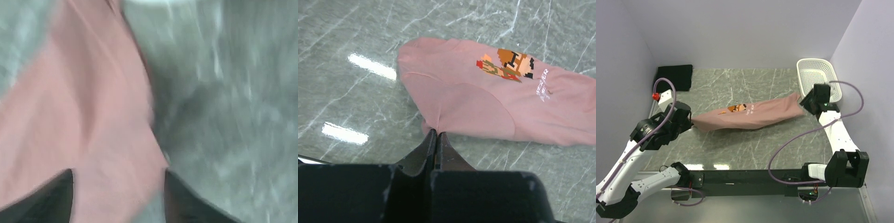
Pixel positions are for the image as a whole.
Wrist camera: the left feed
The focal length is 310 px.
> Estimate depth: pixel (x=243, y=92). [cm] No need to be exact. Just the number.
27
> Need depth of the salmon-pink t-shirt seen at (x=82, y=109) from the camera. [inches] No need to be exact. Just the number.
11
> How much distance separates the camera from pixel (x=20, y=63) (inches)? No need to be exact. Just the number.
13
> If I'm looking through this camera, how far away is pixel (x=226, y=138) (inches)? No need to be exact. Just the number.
11
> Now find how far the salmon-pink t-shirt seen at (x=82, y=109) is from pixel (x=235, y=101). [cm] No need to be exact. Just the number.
14
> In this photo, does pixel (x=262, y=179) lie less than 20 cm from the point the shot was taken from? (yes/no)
No.
